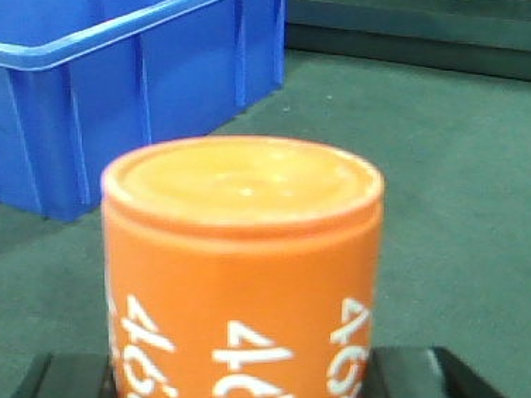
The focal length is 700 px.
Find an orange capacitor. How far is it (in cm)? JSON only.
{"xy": [243, 314], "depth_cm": 9.0}
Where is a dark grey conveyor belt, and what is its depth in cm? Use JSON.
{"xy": [487, 202], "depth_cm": 66.8}
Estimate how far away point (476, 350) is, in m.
0.498
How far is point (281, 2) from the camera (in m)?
0.908
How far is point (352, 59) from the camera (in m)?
1.046
